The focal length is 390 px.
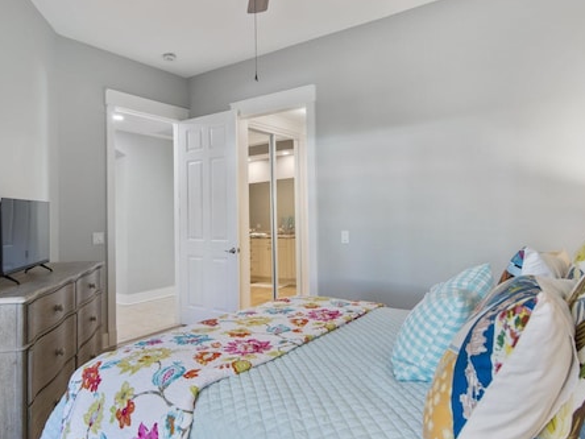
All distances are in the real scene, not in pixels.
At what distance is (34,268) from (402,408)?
253 cm

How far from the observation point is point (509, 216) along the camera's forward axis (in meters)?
2.80

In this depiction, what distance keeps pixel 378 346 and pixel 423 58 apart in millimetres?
2382

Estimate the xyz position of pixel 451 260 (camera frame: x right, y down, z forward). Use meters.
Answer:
(1.16, 0.30, 3.00)

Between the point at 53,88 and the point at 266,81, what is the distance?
193cm

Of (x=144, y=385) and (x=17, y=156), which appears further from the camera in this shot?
(x=17, y=156)

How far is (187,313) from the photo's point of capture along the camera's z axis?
170 inches

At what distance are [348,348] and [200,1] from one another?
2634 millimetres

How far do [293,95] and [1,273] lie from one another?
8.97 feet

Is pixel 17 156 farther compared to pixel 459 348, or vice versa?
pixel 17 156

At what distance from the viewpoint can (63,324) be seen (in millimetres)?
2221

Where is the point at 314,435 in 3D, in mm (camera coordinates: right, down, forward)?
(50, 533, 997)

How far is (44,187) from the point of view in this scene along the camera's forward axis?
3020 mm

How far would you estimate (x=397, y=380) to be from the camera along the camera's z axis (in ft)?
4.26

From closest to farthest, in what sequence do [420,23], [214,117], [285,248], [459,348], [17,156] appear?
[459,348], [17,156], [420,23], [214,117], [285,248]

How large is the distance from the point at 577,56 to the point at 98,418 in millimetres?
3228

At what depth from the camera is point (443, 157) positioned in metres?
3.03

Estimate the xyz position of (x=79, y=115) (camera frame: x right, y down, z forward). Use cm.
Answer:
(-197, -96, 344)

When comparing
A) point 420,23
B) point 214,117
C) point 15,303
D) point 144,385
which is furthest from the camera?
point 214,117

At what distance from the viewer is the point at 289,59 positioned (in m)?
3.72

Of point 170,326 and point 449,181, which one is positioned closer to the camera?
point 449,181

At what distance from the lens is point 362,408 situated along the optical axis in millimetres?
1108

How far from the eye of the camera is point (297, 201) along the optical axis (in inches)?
209
